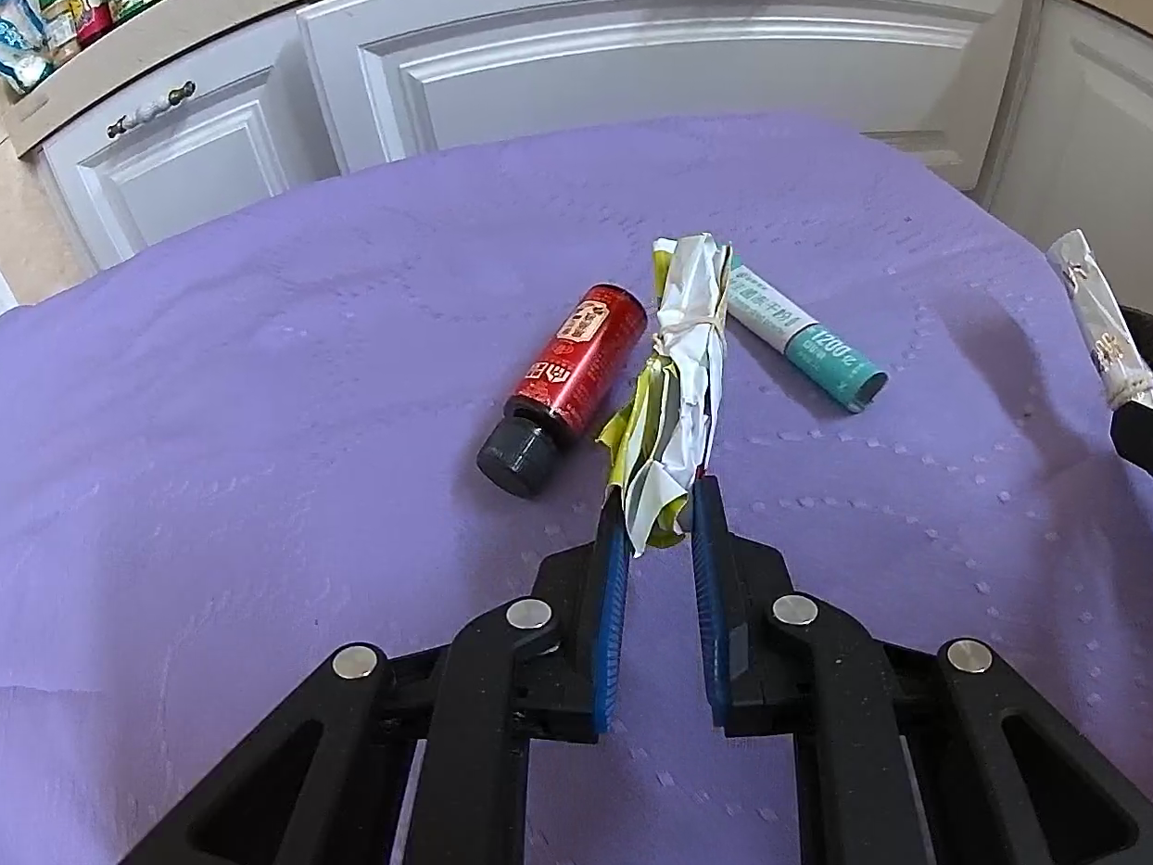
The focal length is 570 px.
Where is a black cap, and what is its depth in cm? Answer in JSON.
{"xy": [521, 457], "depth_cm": 14.8}
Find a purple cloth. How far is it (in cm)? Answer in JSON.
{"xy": [282, 389], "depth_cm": 18.3}
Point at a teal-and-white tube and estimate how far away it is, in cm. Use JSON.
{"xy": [805, 338], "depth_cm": 18.1}
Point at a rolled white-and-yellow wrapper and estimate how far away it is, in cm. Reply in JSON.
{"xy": [685, 380], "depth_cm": 12.5}
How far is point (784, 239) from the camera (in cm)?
23.8
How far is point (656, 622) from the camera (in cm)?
12.8
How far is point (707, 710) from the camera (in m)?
0.112
